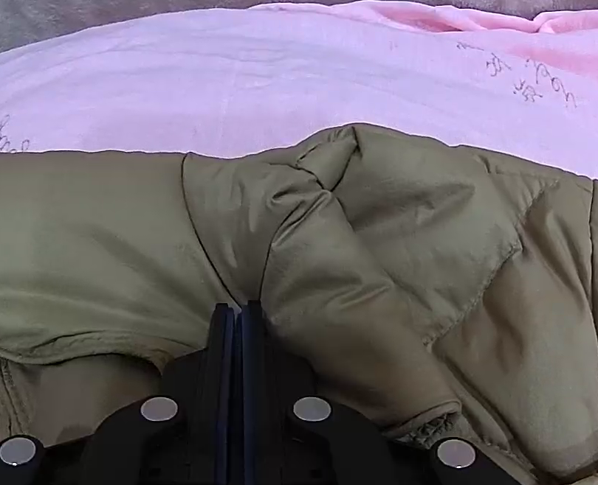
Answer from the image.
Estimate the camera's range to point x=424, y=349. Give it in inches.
Roughly 3.8 inches.
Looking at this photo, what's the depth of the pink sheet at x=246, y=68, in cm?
Roughly 17.4 centimetres.
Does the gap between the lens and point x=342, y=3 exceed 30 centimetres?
No.
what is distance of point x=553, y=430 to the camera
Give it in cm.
Roughly 8.6 centimetres.
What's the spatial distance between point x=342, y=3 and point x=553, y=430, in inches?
Roughly 8.6 inches.
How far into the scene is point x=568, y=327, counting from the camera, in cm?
Roughly 9.5 centimetres.
